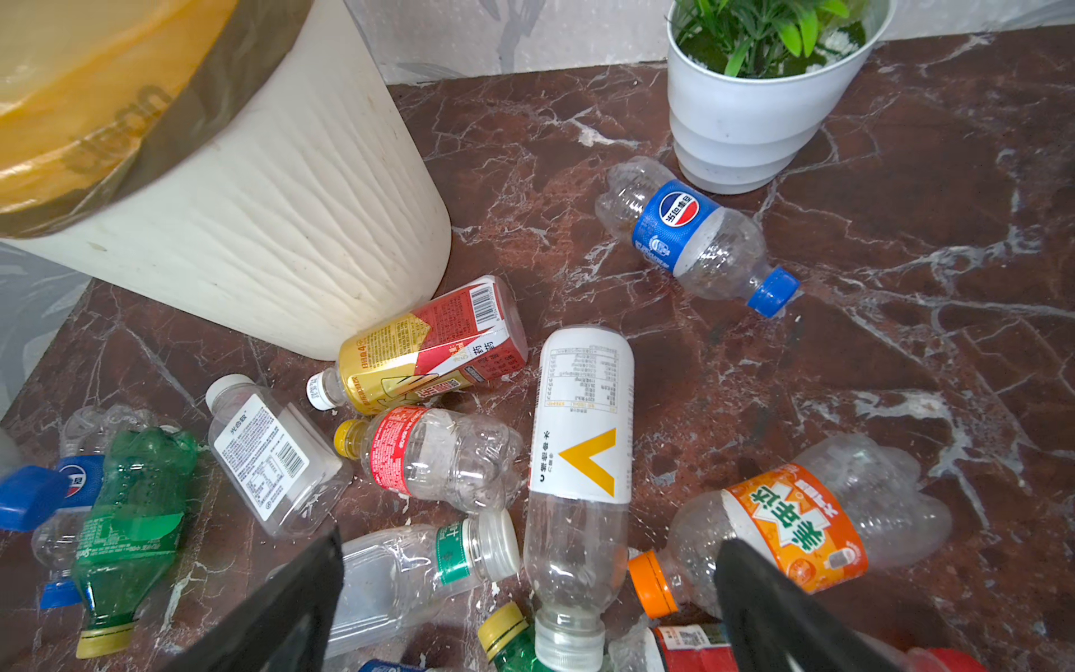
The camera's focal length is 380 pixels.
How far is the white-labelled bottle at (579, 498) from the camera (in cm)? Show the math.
Actual size ≈ 5.9 cm
Edges: (530, 496), (629, 501)
Size in pixels = √((629 - 530)² + (501 - 496)²) = 99 px
Depth = focal length · actual size / size in pixels = 380 · 5.9 / 99 = 22.6 cm
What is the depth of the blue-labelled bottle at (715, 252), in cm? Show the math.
Actual size ≈ 14.8 cm
Edges: (608, 187), (790, 298)
Size in pixels = √((790 - 608)² + (298 - 187)²) = 213 px
Depth = focal length · actual size / size in pixels = 380 · 14.8 / 213 = 26.4 cm
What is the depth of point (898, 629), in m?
0.213
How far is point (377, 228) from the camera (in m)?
0.281
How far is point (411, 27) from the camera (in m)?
0.479
